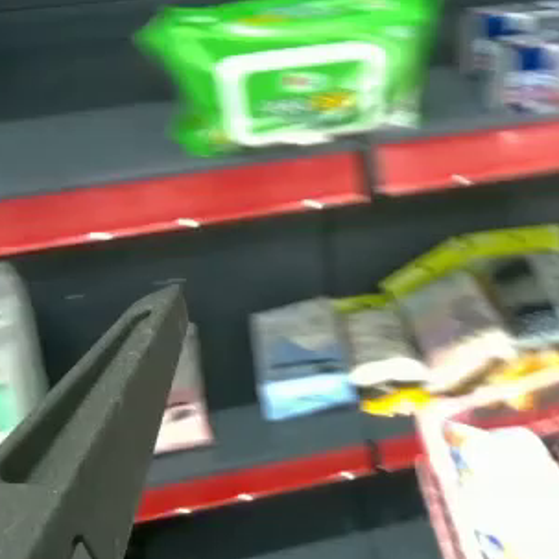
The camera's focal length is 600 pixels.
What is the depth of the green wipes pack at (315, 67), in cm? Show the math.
Physical size ≈ 19.3 cm
Opposite edges: (175, 83), (426, 55)
Size in pixels = √((426 − 175)² + (83 − 55)²) = 253 px
Distance = focal length × physical size ÷ size in pixels = 600 × 19.3 ÷ 253 = 45.8 cm
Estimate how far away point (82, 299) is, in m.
0.932
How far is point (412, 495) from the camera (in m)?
1.162
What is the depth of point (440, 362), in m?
0.828
